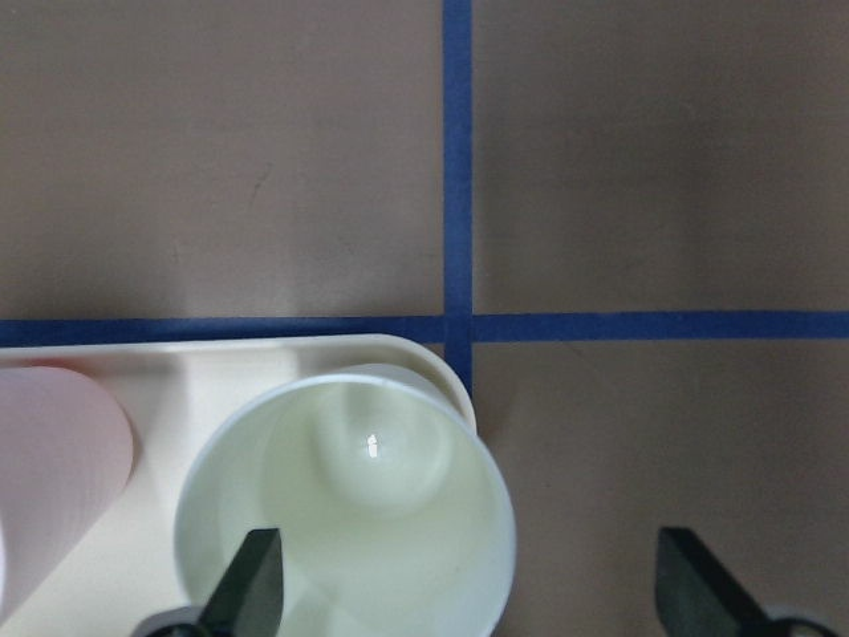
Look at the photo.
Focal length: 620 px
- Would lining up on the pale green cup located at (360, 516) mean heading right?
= No.
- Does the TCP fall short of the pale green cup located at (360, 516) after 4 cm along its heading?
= Yes.
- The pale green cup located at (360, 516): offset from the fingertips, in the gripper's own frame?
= 3.7 cm to the left, then 2.0 cm down, then 6.0 cm forward.
